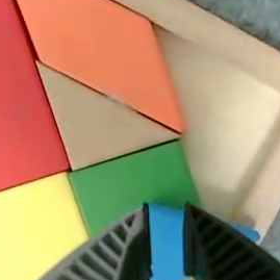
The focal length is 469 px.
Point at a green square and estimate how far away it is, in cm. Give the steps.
Location: (140, 183)
Endpoints: (78, 204), (188, 170)
Span in pixels = √((188 - 78)² + (204 - 170)²) = 115 px
Actual span ≈ 3.5 cm
Distance from the camera = focal length · actual span / span in pixels = 469 · 3.5 / 115 = 14.3 cm
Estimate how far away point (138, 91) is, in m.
0.138
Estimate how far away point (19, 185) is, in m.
0.143
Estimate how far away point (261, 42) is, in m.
0.134
